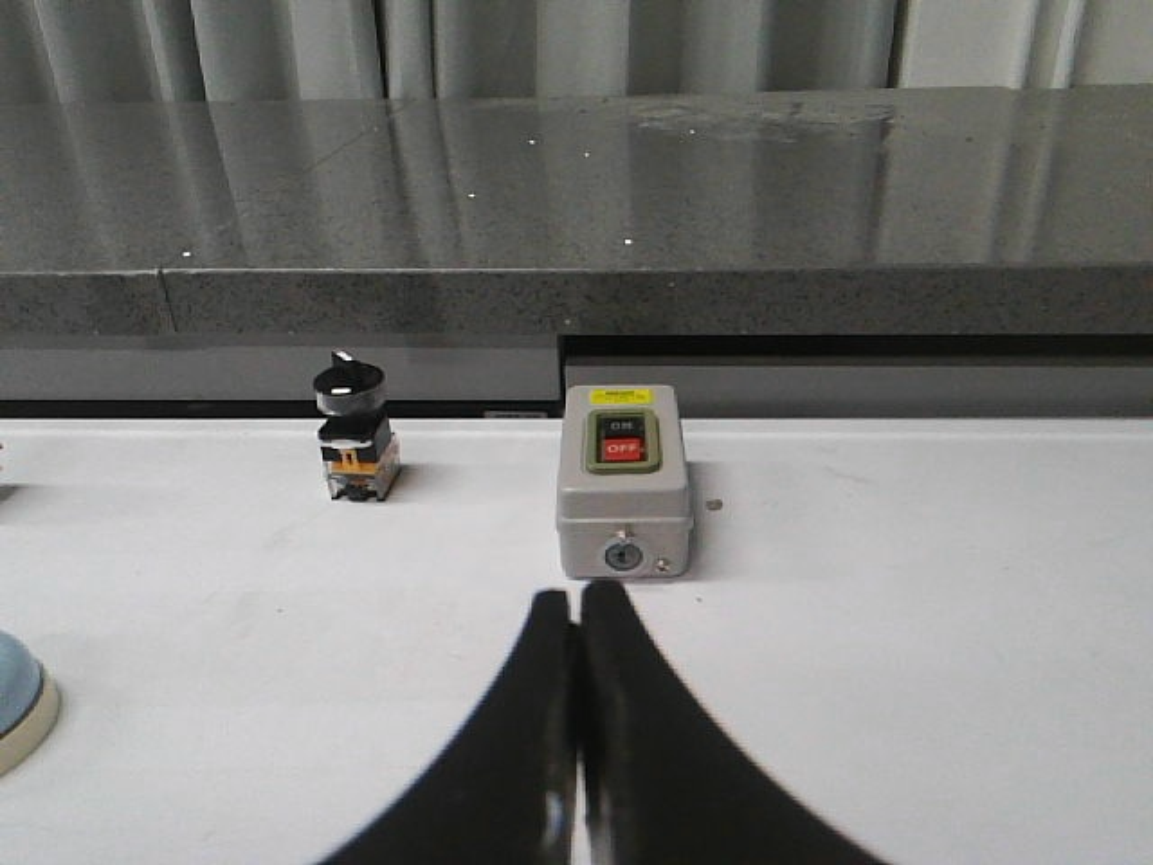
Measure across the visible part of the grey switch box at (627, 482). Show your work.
Actual size ≈ 5.5 cm
Edges: (559, 482), (687, 482)
Apparent size = 687 − 559 = 128 px
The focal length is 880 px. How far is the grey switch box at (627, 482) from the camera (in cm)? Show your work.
Distance from the camera = focal length × actual size ÷ apparent size = 880 × 5.5 ÷ 128 = 37.8 cm
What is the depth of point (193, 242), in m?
0.540
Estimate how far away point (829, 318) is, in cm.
48.3
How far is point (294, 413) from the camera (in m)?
0.549
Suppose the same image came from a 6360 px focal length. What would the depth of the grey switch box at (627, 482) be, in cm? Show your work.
Distance from the camera = focal length × actual size ÷ apparent size = 6360 × 5.5 ÷ 128 = 273.3 cm
